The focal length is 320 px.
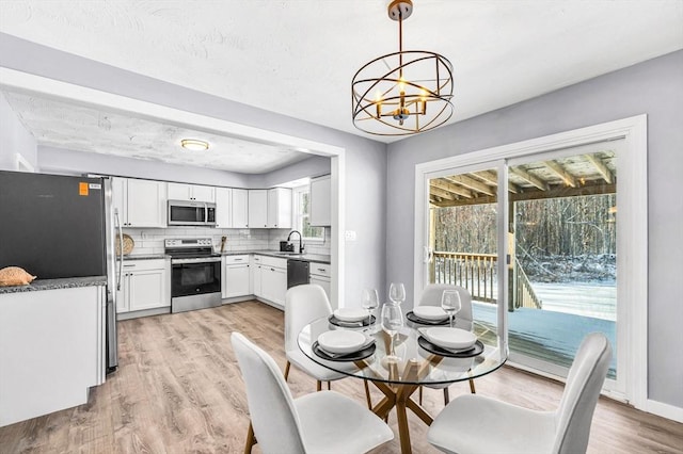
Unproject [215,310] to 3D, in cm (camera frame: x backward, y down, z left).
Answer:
(-514, 136, 205)

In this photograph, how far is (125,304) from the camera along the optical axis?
4520 millimetres

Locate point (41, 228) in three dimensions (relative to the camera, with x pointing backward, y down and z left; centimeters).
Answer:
(-242, 1, 230)

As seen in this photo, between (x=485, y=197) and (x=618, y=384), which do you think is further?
(x=485, y=197)

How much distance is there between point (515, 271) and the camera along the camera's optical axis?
3029 millimetres

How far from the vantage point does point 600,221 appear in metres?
2.55

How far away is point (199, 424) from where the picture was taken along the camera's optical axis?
82.9 inches

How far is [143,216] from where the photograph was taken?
495cm

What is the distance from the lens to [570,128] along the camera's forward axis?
259 cm

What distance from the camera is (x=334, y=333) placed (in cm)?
169

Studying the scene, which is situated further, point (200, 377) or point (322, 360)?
point (200, 377)

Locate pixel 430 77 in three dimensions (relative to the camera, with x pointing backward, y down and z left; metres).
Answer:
(-2.44, -1.16, -0.69)

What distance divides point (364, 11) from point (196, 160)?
4.24 meters

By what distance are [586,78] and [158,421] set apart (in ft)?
13.2

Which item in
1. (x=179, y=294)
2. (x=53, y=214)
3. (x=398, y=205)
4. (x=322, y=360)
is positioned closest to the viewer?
(x=322, y=360)

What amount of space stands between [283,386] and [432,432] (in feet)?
2.43

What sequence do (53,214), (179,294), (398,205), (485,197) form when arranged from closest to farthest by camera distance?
1. (53,214)
2. (485,197)
3. (398,205)
4. (179,294)

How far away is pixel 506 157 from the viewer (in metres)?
3.01

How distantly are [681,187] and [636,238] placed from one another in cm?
41

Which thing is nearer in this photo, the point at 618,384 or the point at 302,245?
the point at 618,384

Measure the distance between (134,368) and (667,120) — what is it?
186 inches

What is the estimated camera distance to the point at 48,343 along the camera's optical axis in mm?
2172

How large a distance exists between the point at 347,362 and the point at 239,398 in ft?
4.81
